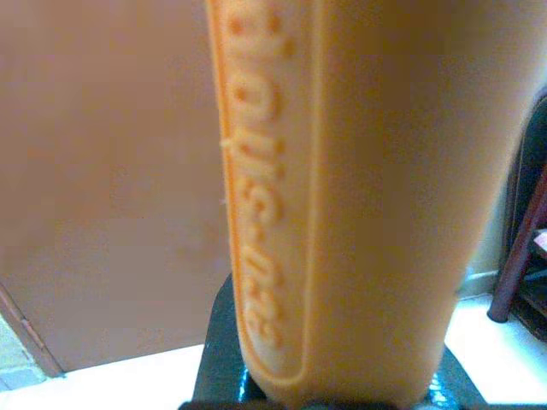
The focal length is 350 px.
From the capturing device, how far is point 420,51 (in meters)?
0.044

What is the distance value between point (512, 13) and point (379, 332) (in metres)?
0.051

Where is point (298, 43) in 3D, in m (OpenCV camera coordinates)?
(0.003, -0.021, 0.047)

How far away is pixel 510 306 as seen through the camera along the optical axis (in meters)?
0.968

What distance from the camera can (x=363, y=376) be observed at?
0.066 m

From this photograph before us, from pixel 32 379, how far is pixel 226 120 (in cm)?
121.5

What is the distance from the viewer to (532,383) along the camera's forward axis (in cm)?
83.9

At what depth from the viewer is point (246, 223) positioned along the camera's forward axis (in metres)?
0.064

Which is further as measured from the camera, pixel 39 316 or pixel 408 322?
pixel 39 316

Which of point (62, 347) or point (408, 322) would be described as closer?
point (408, 322)

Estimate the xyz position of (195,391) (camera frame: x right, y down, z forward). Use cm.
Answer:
(-1.6, 3.8, 7.0)

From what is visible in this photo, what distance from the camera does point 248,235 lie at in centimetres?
6.5

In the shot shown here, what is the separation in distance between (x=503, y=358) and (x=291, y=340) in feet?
3.563

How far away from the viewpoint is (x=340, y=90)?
0.157 feet

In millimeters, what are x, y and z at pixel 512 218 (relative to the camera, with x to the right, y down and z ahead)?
(592, 39, 873)

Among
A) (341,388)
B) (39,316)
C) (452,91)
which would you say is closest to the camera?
(452,91)

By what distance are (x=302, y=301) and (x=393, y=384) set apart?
0.97 inches

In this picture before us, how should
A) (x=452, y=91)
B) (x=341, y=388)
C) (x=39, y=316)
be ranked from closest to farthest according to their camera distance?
1. (x=452, y=91)
2. (x=341, y=388)
3. (x=39, y=316)

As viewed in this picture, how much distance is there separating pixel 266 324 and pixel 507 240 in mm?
1034

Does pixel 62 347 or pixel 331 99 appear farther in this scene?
pixel 62 347

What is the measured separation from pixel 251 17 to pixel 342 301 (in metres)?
0.047

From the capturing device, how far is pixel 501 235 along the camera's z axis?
93.3 centimetres

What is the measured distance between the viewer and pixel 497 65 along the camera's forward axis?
46 millimetres
